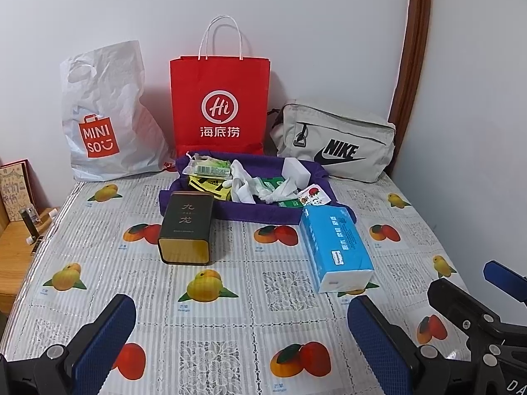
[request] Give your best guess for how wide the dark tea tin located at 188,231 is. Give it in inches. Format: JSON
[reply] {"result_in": 3.0}
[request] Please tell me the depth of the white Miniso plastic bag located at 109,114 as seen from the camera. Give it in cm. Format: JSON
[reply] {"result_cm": 44.4}
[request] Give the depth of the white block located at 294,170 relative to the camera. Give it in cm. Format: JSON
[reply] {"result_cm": 57.1}
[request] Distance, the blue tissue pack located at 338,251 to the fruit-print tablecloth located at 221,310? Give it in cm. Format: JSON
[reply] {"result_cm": 19.6}
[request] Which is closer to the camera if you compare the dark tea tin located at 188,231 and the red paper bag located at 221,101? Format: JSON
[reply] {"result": "dark tea tin"}
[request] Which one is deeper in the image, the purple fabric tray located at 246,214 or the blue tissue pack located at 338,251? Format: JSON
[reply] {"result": "purple fabric tray"}
